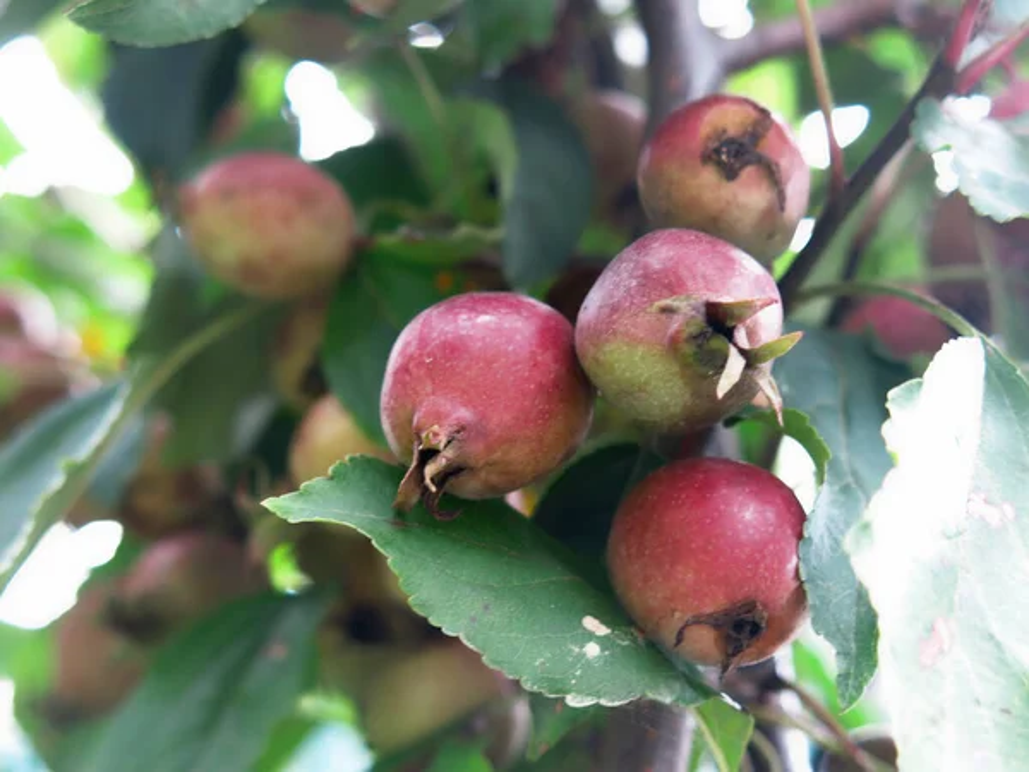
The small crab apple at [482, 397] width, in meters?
0.028 m.

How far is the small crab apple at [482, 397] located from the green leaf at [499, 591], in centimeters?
2.7 cm.

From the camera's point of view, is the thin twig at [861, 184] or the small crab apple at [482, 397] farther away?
The thin twig.

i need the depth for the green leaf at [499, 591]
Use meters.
0.233 m.

